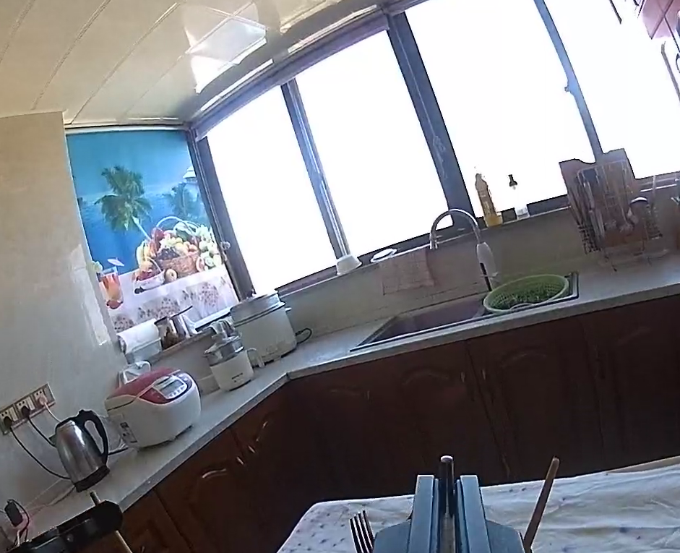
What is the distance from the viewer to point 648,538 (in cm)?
32.0

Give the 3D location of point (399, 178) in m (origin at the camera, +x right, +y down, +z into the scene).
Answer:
(0.270, -0.480, 2.132)

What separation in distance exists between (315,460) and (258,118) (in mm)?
1856

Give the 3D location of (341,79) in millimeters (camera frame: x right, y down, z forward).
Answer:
(-41, -1037, 2190)

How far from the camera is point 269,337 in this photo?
201.9cm

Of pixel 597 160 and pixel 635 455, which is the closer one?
pixel 635 455

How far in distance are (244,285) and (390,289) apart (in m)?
1.007

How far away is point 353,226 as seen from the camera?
2.300 meters

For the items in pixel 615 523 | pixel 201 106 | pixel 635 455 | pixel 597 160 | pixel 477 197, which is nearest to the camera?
pixel 615 523

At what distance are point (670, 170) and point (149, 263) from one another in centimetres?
242.8

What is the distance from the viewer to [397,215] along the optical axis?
2168 millimetres

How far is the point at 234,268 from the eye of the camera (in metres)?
2.613

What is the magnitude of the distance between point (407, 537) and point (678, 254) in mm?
1658

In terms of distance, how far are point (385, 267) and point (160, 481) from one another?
1310 millimetres

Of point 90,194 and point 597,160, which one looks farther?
point 90,194

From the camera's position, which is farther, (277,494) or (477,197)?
(477,197)

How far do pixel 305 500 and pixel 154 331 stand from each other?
100.9cm

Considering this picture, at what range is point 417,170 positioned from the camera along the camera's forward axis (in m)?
2.079

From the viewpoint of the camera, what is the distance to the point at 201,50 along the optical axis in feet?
6.249

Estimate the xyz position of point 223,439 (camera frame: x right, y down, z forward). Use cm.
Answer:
(-39.3, 49.8, 133.9)

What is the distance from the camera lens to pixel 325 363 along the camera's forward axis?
158.8cm

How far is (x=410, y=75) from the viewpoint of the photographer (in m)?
1.993

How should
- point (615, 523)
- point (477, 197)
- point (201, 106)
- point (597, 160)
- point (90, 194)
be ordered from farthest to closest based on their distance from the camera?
point (201, 106)
point (90, 194)
point (477, 197)
point (597, 160)
point (615, 523)
